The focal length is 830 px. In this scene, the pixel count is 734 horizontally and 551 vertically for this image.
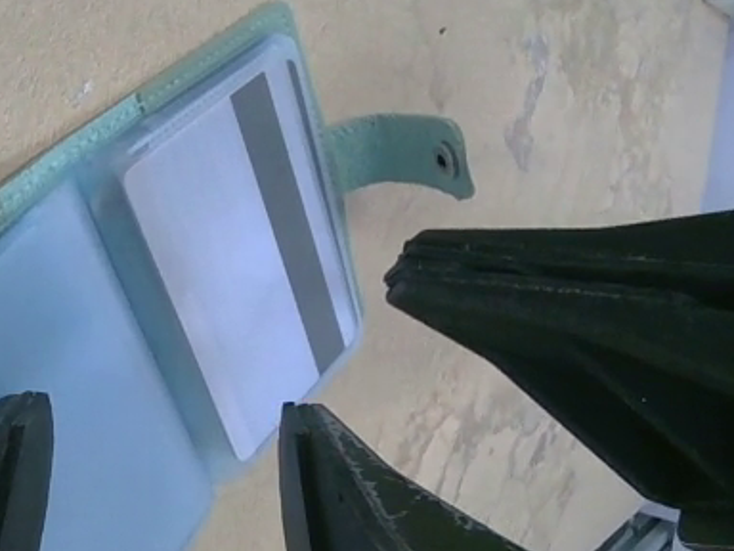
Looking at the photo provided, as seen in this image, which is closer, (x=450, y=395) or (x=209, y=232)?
(x=209, y=232)

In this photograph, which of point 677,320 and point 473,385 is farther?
point 473,385

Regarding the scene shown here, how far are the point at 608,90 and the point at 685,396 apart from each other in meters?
0.303

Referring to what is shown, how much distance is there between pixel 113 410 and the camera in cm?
17.1

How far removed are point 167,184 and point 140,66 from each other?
0.096 feet

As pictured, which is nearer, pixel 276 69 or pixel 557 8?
pixel 276 69

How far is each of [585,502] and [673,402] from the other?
0.382m

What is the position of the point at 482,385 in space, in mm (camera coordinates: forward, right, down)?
(370, 48, 47)

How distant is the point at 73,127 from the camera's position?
0.165 m

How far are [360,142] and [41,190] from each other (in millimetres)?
109

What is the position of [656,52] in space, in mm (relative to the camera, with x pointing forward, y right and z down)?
(510, 161, -127)

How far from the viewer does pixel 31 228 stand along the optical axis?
148mm

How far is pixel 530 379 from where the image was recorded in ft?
0.645

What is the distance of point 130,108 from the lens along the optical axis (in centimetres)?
17.3

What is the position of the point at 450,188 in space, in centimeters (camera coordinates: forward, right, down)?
(22.8, 2.1, -2.3)

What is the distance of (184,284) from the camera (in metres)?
0.181

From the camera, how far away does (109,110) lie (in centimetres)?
17.1

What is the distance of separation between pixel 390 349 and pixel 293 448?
167 mm

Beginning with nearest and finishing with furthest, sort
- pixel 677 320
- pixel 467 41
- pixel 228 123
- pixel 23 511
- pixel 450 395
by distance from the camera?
pixel 23 511
pixel 677 320
pixel 228 123
pixel 467 41
pixel 450 395

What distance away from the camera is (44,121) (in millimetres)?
158

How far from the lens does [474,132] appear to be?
327mm

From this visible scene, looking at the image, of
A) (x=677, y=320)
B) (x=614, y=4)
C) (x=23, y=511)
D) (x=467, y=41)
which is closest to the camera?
(x=23, y=511)

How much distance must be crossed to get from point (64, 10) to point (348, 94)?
0.349ft
